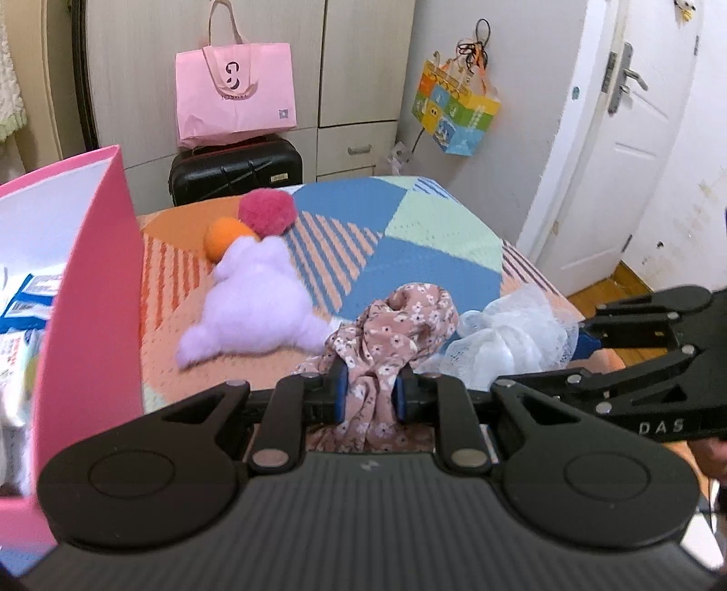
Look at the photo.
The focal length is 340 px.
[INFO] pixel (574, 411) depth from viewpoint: 7.2cm
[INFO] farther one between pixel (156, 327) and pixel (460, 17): pixel (460, 17)
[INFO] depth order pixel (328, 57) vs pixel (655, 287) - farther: pixel (655, 287)
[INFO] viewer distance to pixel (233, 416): 7.6cm
